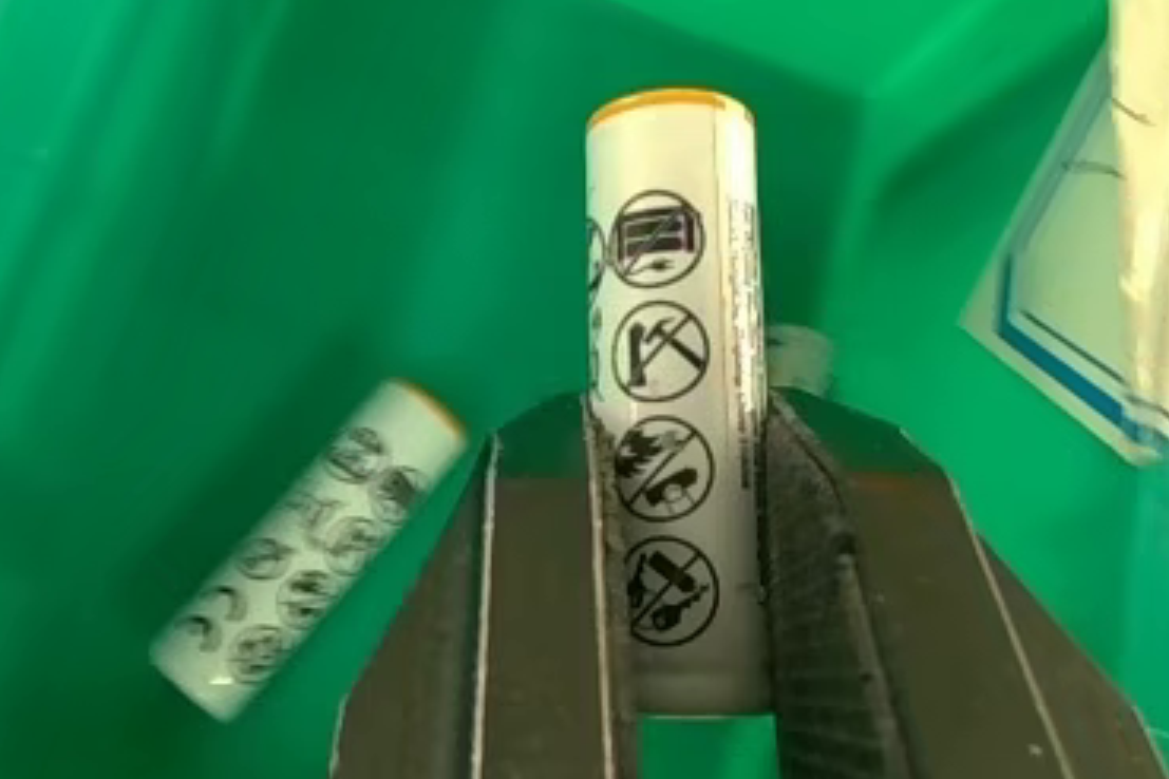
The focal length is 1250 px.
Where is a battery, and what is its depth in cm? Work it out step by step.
Pixel: (682, 403)
Edge pixels: (676, 93), (676, 714)
Span in the image = 714 - 93 = 621 px
Physical span ≈ 4.8 cm
Distance = focal length · physical span / span in the image = 1250 · 4.8 / 621 = 9.7 cm
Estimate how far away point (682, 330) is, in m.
0.094
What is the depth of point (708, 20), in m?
0.213
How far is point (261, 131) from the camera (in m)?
0.191
